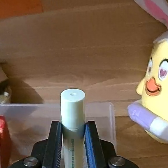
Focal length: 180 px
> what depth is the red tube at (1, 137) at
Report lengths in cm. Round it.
About 27 cm from the camera.
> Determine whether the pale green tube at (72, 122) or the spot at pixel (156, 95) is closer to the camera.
the pale green tube at (72, 122)
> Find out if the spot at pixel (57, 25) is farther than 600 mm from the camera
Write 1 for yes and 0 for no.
0
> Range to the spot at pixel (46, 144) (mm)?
Maybe 91 mm.
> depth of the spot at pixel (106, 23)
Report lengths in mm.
327 mm, roughly.
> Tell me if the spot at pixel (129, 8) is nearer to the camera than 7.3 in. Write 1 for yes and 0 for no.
0
